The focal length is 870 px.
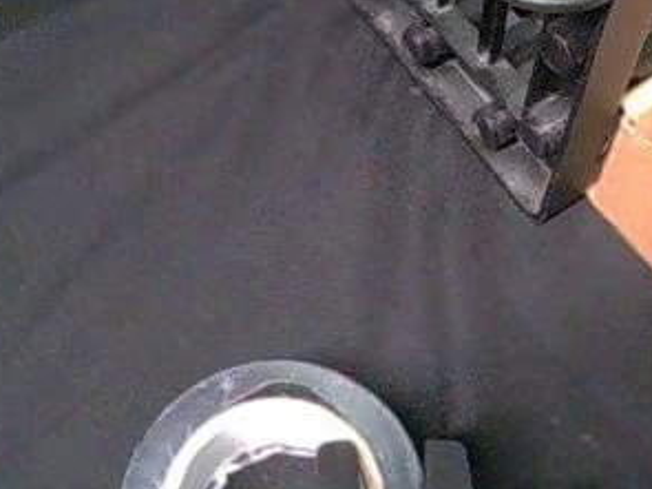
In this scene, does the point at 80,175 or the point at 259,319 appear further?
the point at 80,175

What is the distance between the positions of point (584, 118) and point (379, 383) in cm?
7.6

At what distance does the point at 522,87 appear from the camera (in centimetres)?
20.7

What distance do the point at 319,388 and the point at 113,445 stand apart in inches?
2.03

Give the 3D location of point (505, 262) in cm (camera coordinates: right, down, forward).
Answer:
(4.4, 0.4, 21.3)

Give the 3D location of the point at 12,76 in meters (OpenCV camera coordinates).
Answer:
(-0.091, -0.049, 0.255)

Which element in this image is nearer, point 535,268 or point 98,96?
point 535,268

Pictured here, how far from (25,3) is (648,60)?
186 millimetres

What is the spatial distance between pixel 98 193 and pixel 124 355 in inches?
1.85

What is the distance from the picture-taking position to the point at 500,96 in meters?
0.212

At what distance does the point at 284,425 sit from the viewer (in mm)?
187

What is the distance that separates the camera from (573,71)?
0.164 metres

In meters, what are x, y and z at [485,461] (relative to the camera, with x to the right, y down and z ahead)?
(0.035, 0.047, 0.192)

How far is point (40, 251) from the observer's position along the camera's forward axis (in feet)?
0.744

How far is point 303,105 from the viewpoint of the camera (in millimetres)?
240

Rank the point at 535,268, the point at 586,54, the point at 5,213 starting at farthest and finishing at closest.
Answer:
the point at 5,213 → the point at 535,268 → the point at 586,54

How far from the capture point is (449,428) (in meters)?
0.196

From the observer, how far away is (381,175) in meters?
0.227

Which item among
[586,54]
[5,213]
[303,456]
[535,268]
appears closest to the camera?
[586,54]

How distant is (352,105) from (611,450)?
0.365ft

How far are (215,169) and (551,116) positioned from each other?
0.092m

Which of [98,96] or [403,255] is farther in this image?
[98,96]

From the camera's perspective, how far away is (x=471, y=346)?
0.204 meters
